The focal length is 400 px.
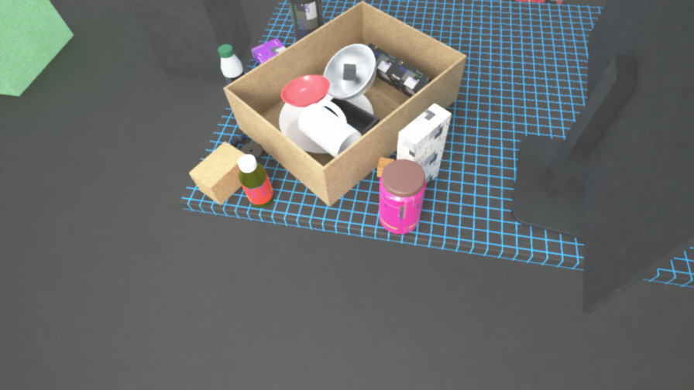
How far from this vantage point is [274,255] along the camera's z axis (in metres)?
1.634

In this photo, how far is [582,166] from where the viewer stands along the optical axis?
794 mm

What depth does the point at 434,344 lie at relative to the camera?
4.635ft

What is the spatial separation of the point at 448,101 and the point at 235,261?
1.103 m

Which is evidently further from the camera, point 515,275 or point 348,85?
point 515,275

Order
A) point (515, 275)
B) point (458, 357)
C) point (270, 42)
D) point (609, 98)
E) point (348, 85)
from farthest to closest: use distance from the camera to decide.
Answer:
point (515, 275) → point (458, 357) → point (270, 42) → point (348, 85) → point (609, 98)

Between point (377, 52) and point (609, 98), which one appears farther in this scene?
point (377, 52)

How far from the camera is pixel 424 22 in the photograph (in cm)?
109.2

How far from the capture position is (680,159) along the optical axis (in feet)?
1.301

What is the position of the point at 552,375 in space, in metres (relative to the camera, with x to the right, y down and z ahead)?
(0.682, 0.600, 1.339)

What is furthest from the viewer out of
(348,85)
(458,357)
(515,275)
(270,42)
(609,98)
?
(515,275)

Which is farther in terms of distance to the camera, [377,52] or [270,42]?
[270,42]

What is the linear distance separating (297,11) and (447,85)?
38.5 cm

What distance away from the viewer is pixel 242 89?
0.845 metres

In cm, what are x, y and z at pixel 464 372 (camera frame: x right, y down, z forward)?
(39.5, 59.8, 135.9)

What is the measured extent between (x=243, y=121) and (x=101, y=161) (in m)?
1.474

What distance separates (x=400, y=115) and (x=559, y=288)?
1.113 metres

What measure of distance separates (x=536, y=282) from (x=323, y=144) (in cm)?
114.5

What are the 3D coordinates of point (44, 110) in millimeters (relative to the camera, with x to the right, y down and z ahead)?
(-1634, -458, 2181)

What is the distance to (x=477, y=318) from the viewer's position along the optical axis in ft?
4.769

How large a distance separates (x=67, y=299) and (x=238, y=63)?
4.301ft

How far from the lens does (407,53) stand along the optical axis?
947mm

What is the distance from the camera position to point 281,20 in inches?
44.57
